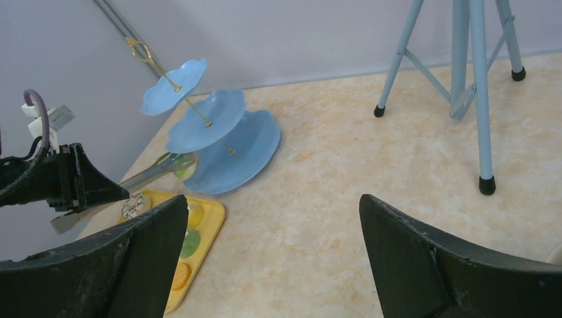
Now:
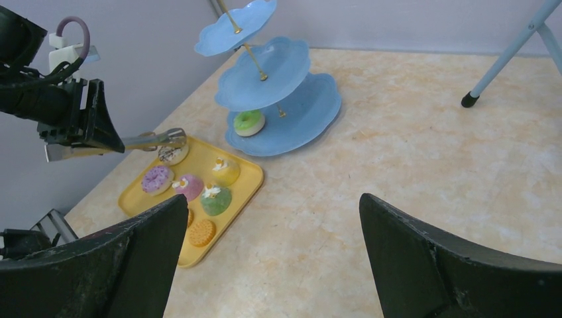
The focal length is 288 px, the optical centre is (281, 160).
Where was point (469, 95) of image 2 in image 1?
[377, 107]
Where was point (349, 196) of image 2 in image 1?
[301, 210]
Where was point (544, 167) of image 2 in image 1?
[440, 153]
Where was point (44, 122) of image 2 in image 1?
moved
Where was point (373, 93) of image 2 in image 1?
[305, 119]
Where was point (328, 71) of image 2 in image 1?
[264, 106]
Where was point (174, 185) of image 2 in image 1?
hidden
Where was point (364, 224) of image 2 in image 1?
on the gripper
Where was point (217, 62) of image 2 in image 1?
[164, 115]
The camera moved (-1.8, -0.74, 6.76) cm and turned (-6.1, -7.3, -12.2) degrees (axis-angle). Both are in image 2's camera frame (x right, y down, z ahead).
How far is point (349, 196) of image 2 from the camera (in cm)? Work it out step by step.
Match in image 1: (301, 210)
Lens distortion: small
Without the rotation = (301, 210) rotated by (6.1, 7.3, 12.2) degrees = (330, 187)
Shift in x = 330 - 349 = -19 px
Pixels from centre = 330 - 281 = 49 px
Depth = (focal length × move right - pixels from centre × move ahead) / shift = (288 × (-1.8) - 49 × 6.76) / (-19) = (-518.4 - 331.24) / (-19) = -849.64 / (-19) = 44.7 cm
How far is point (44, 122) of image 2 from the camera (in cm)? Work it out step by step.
Match in image 1: it moved, so can't triangulate
Depth by eye ≈ 40.0 cm
